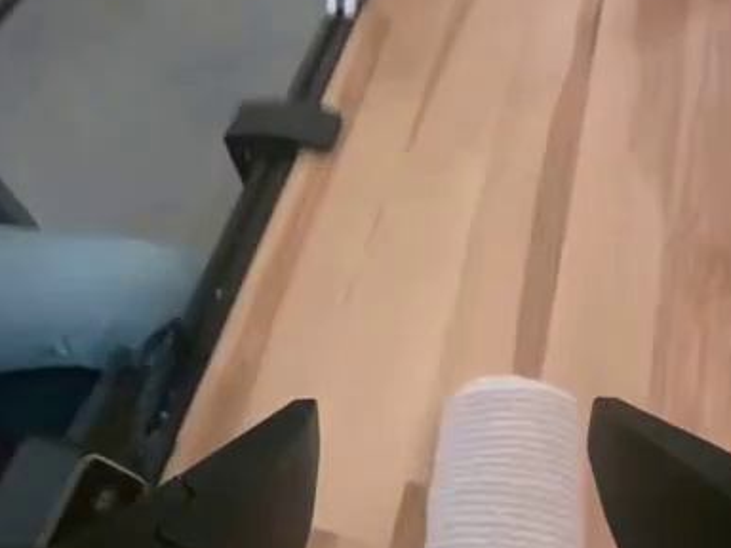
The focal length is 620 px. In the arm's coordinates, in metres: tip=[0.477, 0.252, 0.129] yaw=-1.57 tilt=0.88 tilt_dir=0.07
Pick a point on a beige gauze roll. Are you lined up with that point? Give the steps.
Beige gauze roll: at (505, 512)
Where the gripper would land if lowered straight down: (453, 534)
Gap right in the picture ≈ 0.018 m
Gap up in the picture ≈ 0.006 m
Picture right, in the arm's axes = (cos(yaw), sin(yaw)) = (cos(-1.57), sin(-1.57)) = (0.001, -1.000)
Picture up, in the arm's axes = (-sin(yaw), cos(yaw)) = (1.000, 0.001)
Move = gap right · picture right + gap up · picture up = 0.018 · (0.001, -1.000) + 0.006 · (1.000, 0.001) = (0.006, -0.018) m
Target = tip + move = (0.477, 0.252) + (0.006, -0.018) = (0.483, 0.234) m
Distance to move = √(0.006² + (-0.018)²) = 0.019 m
Lined up (within 0.02 m)? 0.019 < 0.02, so yes
